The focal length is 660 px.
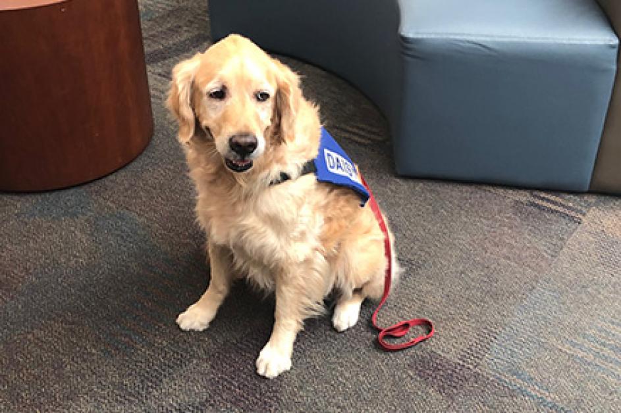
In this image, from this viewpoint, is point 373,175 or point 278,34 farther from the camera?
point 278,34

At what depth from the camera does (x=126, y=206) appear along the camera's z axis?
7.21 feet

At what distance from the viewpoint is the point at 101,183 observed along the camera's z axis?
2.30 metres

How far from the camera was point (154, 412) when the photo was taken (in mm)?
1529

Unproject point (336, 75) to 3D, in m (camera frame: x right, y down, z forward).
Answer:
(0.12, -0.59, 2.98)

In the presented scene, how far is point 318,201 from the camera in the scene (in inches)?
62.6

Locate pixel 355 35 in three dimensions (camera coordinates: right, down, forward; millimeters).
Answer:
(184, -703, 2723)

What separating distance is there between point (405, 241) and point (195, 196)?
69 centimetres

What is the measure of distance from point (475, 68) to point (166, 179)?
110cm

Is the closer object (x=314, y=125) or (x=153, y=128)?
(x=314, y=125)

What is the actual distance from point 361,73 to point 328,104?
194mm

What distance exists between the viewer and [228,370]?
5.38ft

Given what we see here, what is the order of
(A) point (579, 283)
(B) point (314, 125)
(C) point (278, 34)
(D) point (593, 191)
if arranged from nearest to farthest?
(B) point (314, 125)
(A) point (579, 283)
(D) point (593, 191)
(C) point (278, 34)

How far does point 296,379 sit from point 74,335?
59 cm

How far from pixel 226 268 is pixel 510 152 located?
3.51 ft

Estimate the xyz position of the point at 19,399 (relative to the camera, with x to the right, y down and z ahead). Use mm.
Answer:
(-676, 449, 1542)

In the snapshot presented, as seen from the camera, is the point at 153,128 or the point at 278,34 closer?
the point at 153,128

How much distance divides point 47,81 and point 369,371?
4.25ft

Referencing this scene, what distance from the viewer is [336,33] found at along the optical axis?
9.31 ft

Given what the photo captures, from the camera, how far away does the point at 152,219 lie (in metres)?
2.14

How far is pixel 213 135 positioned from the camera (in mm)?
1447

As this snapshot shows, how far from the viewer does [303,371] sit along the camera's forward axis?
164 centimetres

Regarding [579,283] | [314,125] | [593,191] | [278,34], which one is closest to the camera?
[314,125]
